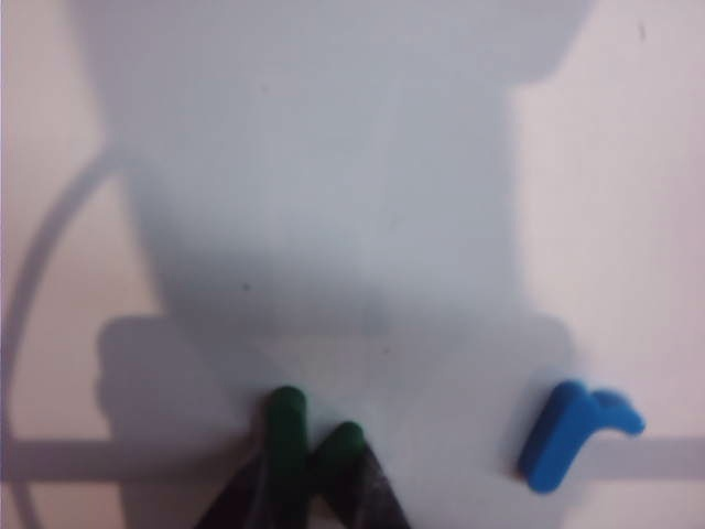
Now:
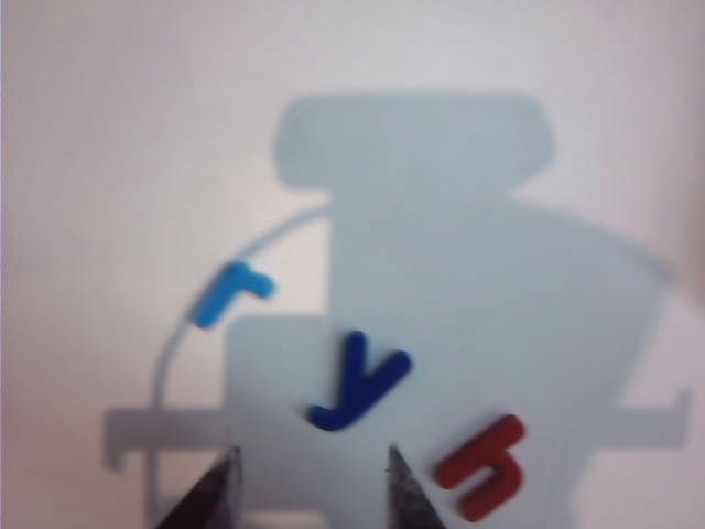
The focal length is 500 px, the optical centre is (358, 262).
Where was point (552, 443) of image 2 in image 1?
out of view
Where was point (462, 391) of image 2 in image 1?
out of view
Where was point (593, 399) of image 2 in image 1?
out of view
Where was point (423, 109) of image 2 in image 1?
out of view
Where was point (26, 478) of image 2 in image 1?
out of view
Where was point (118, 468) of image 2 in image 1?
out of view
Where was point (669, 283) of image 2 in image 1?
out of view
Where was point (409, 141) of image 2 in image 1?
out of view
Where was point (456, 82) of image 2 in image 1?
out of view
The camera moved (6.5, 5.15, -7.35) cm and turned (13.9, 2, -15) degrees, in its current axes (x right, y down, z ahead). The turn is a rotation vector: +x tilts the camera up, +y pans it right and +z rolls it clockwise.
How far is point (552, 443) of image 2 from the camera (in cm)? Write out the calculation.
Match in image 1: out of view, so can't triangulate
Depth ≈ 16.1 cm
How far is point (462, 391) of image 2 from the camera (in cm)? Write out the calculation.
Match in image 1: out of view, so can't triangulate
Depth ≈ 15.9 cm
